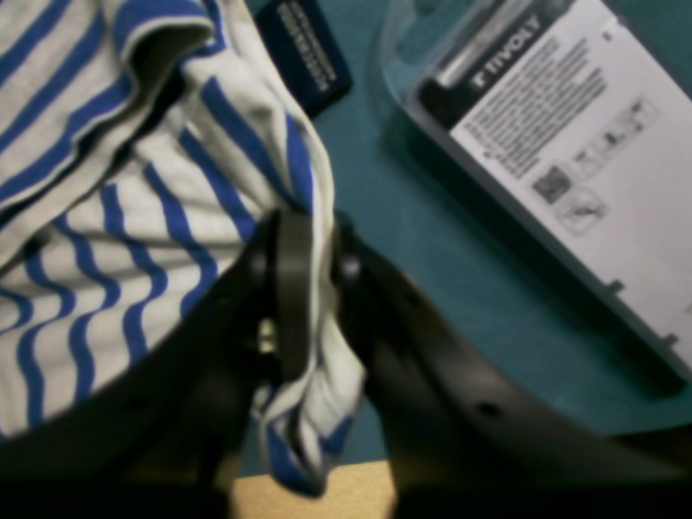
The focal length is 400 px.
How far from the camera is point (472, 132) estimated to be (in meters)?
0.108

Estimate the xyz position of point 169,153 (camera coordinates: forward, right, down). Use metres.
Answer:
(0.108, -0.050, -0.030)

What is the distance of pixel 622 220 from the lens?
112mm

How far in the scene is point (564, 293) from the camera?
0.136 meters

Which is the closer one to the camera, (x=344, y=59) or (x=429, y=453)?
(x=429, y=453)

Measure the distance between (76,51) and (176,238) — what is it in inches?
2.20

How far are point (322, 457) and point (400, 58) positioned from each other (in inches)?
4.42

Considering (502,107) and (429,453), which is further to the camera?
(502,107)

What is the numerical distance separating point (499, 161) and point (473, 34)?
3.3 cm

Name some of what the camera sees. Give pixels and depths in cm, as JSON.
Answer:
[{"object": "blister pack", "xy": [610, 144], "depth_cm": 10.7}, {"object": "T-shirt", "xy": [34, 215], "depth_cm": 11.1}]

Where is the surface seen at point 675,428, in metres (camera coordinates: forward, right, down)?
(0.150, 0.118, 0.061)

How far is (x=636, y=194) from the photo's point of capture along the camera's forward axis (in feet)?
0.361

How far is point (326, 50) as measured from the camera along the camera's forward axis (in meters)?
0.115

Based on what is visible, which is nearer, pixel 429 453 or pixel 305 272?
pixel 429 453

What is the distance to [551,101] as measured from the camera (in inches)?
4.12

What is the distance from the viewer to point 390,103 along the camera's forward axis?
122 mm

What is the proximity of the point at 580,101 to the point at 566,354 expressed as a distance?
8.4cm

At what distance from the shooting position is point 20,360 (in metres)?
0.123
